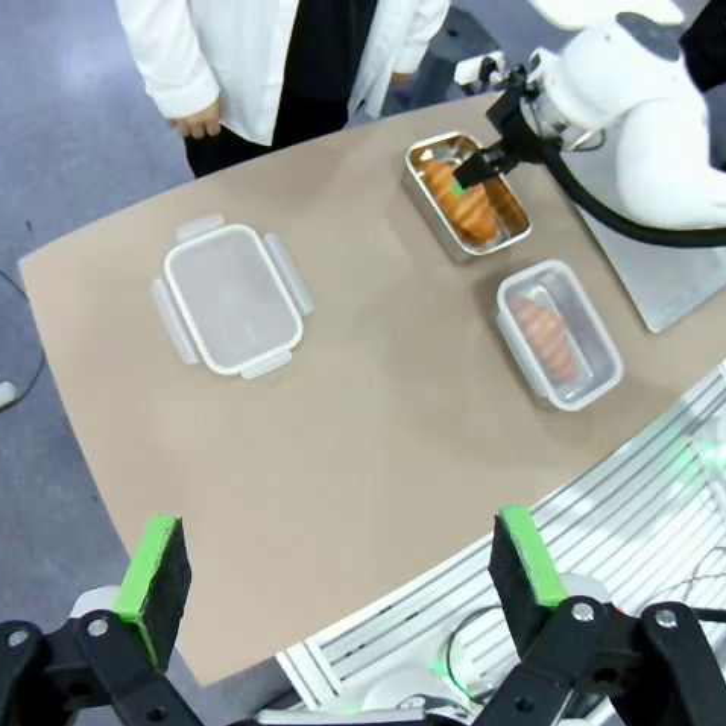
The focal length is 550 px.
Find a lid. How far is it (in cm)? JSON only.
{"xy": [234, 298], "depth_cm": 68.1}
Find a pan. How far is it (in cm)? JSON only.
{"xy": [509, 208], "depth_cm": 74.8}
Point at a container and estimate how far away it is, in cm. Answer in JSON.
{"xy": [559, 333], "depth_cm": 72.1}
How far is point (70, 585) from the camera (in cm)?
134.5
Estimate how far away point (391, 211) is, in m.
0.752
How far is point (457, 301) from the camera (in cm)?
73.4
